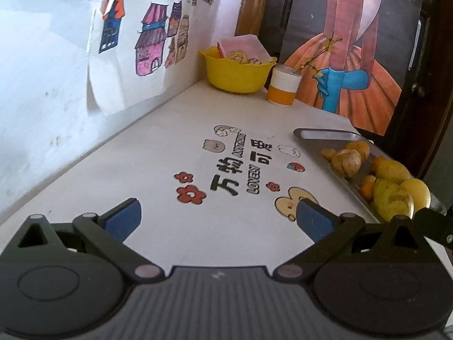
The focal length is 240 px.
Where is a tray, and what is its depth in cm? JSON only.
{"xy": [323, 138], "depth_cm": 48.5}
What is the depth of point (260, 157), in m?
0.36
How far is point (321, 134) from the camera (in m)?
0.49
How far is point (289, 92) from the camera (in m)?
0.64
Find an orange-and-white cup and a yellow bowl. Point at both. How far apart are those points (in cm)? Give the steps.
Orange-and-white cup: pixel (285, 79), depth ≈ 62.1 cm
Yellow bowl: pixel (226, 74), depth ≈ 61.0 cm
Gap in the image plane ≈ 15.7 cm
Depth gap = 62.1 - 61.0 = 1.1 cm
Distance = √(gap in the image plane² + depth gap²) = √(15.7² + 1.1²) = 15.7 cm
